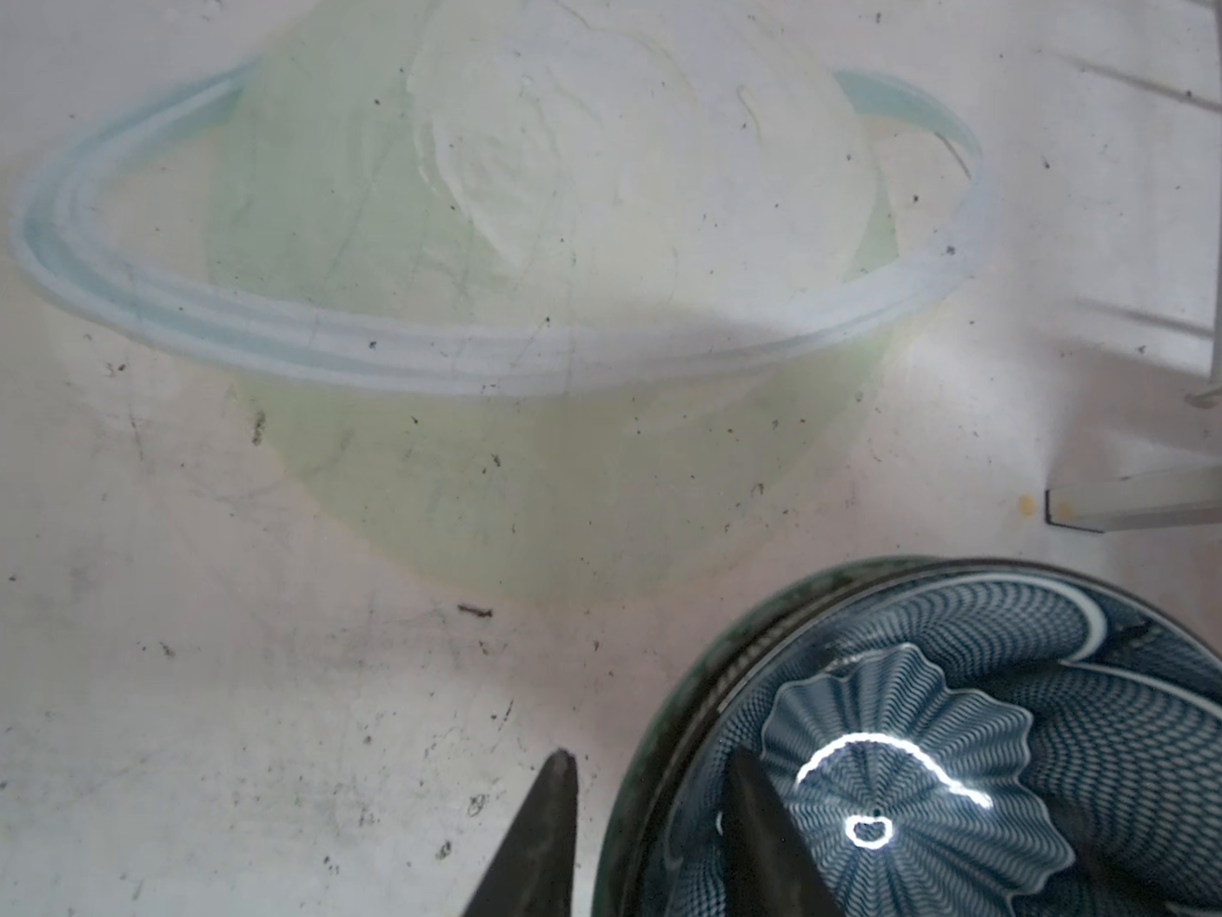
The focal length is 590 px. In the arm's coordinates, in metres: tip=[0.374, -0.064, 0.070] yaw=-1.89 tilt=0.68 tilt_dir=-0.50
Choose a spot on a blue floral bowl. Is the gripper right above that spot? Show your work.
Blue floral bowl: pixel (1048, 794)
Going straight down, the gripper lands at: (647, 790)
Error right in the picture ~ 0.081 m
Error up in the picture ~ -0.007 m
Picture right, in the arm's axes = (cos(yaw), sin(yaw)) = (cos(-1.89), sin(-1.89)) = (-0.314, -0.949)
Picture up, in the arm's axes = (-sin(yaw), cos(yaw)) = (0.949, -0.314)
Move = error right * picture right + error up * picture up = 0.081 * (-0.314, -0.949) + (-0.007) * (0.949, -0.314) = (-0.032, -0.075) m
Target = tip + move = (0.374, -0.064) + (-0.032, -0.075) = (0.342, -0.139) m
Distance to move = sqrt((-0.032)**2 + (-0.075)**2) = 0.082 m
Lined up (within 0.02 m)? 0.082 >= 0.02, so no
